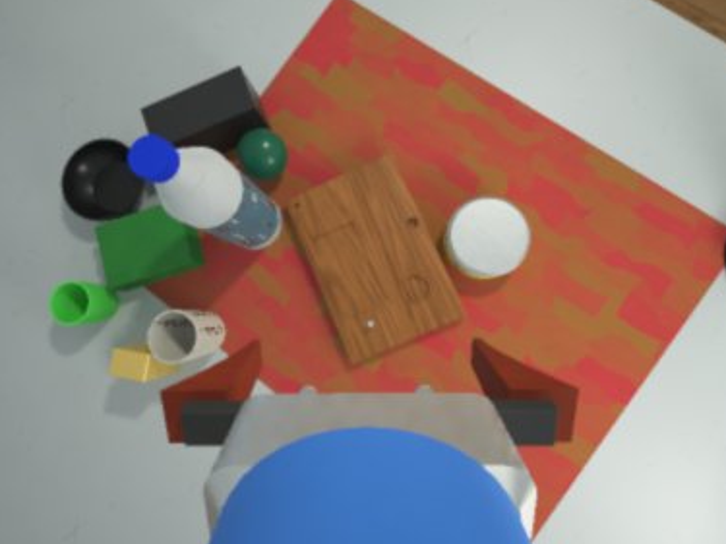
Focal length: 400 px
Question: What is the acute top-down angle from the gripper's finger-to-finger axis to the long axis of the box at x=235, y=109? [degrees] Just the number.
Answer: 21

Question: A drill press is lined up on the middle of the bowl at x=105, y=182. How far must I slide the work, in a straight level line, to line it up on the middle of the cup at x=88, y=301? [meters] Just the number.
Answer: 0.145

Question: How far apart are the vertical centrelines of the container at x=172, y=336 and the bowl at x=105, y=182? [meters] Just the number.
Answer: 0.215

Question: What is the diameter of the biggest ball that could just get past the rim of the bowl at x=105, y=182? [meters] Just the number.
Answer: 0.095

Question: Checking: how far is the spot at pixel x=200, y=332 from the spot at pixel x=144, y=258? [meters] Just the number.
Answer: 0.120

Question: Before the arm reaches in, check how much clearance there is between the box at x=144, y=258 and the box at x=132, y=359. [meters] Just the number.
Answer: 0.068

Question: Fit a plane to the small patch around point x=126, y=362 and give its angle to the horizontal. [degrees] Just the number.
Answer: 1

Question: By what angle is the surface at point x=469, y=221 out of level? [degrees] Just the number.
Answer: 1

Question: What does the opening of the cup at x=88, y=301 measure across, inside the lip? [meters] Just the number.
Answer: 0.044

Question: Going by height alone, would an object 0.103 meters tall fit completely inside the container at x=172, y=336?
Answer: No

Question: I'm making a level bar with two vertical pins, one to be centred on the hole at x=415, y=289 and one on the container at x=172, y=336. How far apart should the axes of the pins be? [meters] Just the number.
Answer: 0.248

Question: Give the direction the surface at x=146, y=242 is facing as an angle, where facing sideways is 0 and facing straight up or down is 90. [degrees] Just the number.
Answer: 90

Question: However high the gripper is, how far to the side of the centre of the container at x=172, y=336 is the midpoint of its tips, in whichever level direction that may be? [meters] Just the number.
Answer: 0.209

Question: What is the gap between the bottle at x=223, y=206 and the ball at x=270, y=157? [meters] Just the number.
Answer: 0.012

